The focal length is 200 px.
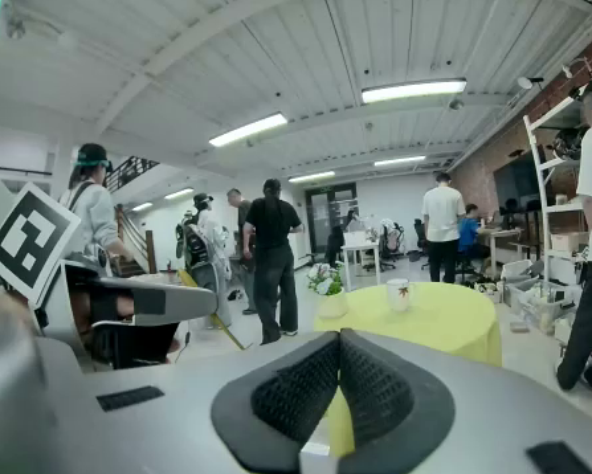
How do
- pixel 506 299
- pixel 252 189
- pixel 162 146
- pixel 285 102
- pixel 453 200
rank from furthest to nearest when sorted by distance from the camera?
pixel 252 189 → pixel 162 146 → pixel 285 102 → pixel 453 200 → pixel 506 299

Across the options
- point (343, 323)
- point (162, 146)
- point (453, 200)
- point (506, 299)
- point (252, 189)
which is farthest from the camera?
point (252, 189)

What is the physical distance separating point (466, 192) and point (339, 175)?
3.713m

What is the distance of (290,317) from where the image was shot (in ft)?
7.301

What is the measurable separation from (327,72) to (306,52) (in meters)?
0.442

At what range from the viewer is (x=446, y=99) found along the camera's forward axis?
226.8 centimetres

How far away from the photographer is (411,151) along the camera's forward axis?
4.483 m

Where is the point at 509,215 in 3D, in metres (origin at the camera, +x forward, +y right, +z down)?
(2.103, 3.381, -0.343)

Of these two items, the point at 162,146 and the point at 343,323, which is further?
the point at 162,146

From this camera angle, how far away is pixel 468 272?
8.488 ft

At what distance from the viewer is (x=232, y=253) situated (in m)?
5.611

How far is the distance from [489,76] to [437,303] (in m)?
3.578

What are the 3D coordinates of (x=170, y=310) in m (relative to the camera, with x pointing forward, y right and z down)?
(0.151, -0.103, 0.058)

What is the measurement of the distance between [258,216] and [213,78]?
1.943 meters

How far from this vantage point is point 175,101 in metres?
2.458

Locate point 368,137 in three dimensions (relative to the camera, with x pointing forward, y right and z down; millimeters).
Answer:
(4041, 1583, -2292)

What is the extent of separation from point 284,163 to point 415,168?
3962 millimetres

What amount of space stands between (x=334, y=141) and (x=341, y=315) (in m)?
4.400

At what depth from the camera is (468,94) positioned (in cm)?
204.1

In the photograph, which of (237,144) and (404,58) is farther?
(237,144)

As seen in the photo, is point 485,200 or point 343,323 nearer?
point 343,323

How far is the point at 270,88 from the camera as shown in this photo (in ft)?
8.032

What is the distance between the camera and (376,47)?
5.377 feet
